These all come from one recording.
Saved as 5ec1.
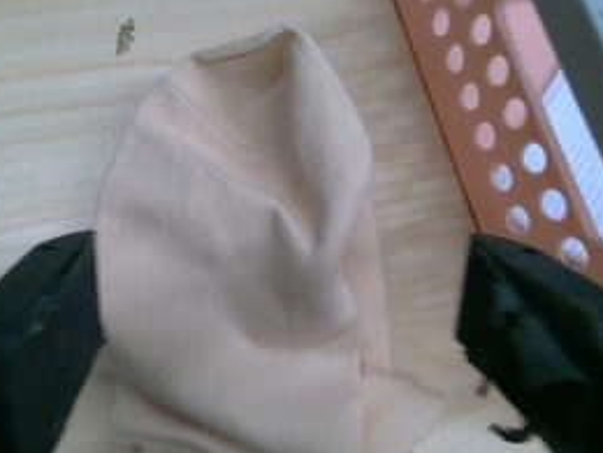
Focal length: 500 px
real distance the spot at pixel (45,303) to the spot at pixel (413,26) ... 17.9 cm
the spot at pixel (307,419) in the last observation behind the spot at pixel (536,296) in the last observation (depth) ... 6.1 cm
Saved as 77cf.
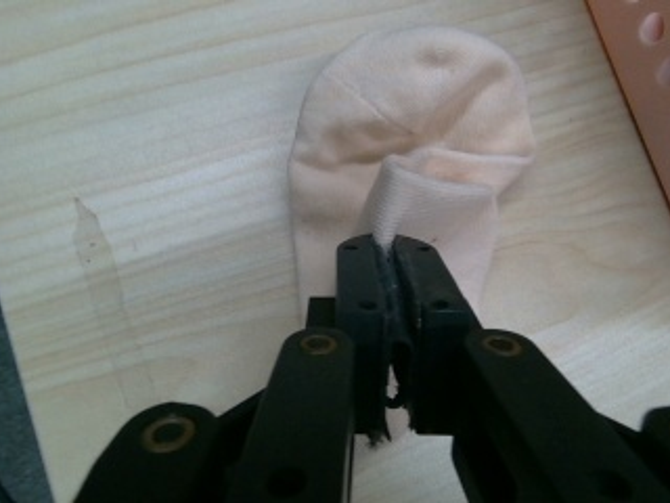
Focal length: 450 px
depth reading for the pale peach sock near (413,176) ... 11.8 cm
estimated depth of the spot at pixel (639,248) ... 15.7 cm
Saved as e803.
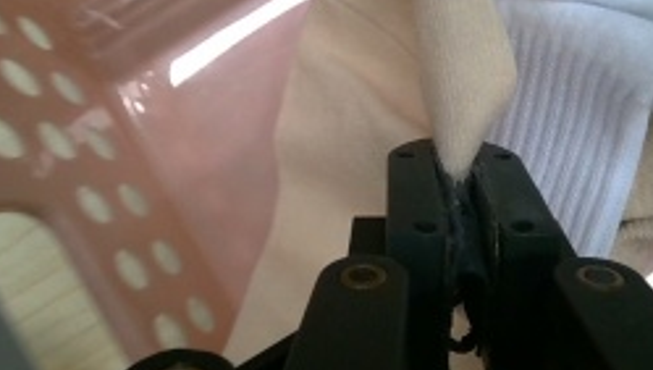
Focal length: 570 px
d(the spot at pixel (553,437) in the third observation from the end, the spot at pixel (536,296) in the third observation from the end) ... 2.0 cm
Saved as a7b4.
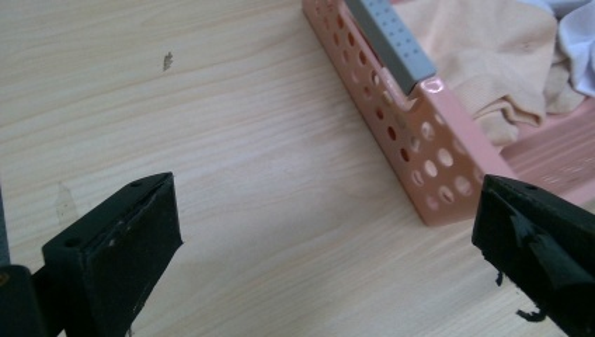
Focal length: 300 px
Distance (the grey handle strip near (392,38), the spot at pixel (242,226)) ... 12.4 cm
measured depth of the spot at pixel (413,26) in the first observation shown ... 20.2 cm
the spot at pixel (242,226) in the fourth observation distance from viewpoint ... 17.7 cm
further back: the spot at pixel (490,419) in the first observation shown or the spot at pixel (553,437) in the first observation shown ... The spot at pixel (490,419) in the first observation shown
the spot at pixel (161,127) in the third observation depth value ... 15.6 cm
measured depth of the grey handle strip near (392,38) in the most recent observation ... 12.7 cm
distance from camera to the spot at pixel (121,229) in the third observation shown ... 12.7 cm
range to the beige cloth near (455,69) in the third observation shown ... 9.5 cm
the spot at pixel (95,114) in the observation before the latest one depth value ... 14.4 cm
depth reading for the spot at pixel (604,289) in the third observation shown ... 6.7 cm
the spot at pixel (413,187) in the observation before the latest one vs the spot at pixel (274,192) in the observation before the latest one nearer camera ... The spot at pixel (413,187) in the observation before the latest one
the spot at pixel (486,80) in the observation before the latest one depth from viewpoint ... 9.4 cm
